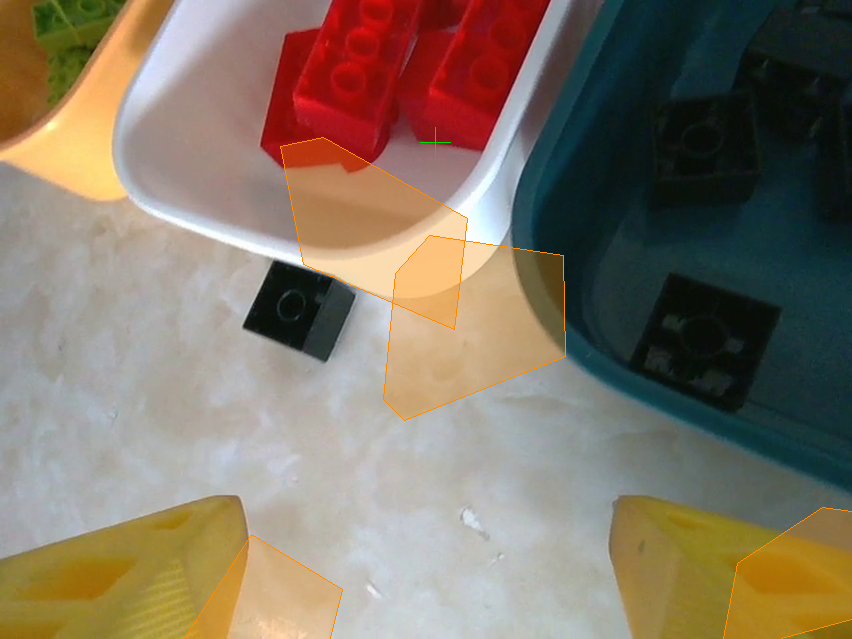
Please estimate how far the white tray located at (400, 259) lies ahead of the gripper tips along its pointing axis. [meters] 0.08 meters
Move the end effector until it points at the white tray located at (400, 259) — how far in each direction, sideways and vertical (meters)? left 0.01 meters, up 0.02 meters
